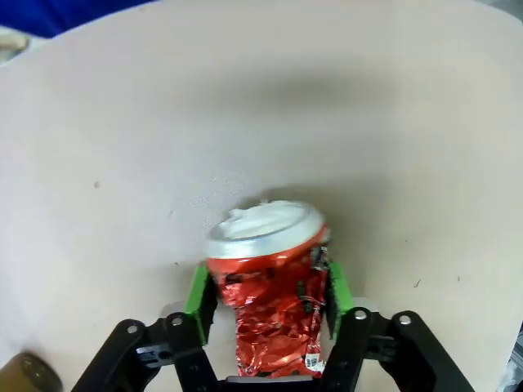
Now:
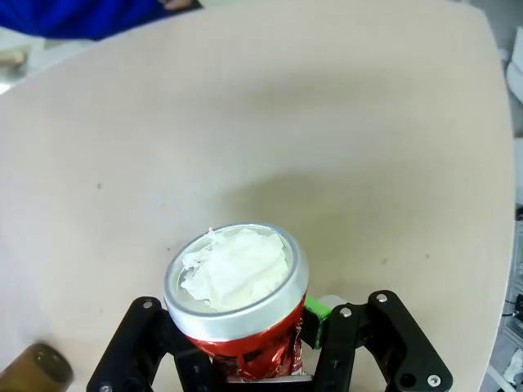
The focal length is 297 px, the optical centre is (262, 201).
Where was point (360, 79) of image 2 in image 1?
[405, 83]
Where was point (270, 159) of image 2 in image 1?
[301, 168]
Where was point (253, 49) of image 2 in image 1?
[288, 37]
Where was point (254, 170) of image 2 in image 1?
[282, 179]
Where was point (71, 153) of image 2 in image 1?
[65, 146]
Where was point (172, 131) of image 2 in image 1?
[186, 127]
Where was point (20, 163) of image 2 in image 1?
[8, 155]
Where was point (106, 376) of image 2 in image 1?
on the gripper
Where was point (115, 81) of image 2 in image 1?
[121, 64]
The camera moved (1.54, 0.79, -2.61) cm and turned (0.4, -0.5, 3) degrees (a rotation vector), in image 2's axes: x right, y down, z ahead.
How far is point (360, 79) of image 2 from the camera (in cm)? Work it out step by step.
Same point in image 1: (405, 83)
Lens distortion: too large to triangulate
Depth ≈ 16.7 cm
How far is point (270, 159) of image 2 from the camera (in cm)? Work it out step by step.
Same point in image 1: (301, 168)
Lens distortion: small
With the camera's turn undone = (301, 168) rotated by (-0.4, 0.5, -3) degrees = (302, 168)
Shift in x = 302 - 270 = 32 px
Pixels from centre = 302 - 262 = 40 px
Depth = (focal length * move right - pixels from centre * move ahead) / shift = (297 * 1.54 - 40 * (-2.61)) / 32 = (457.38 - (-104.4)) / 32 = 561.78 / 32 = 17.6 cm
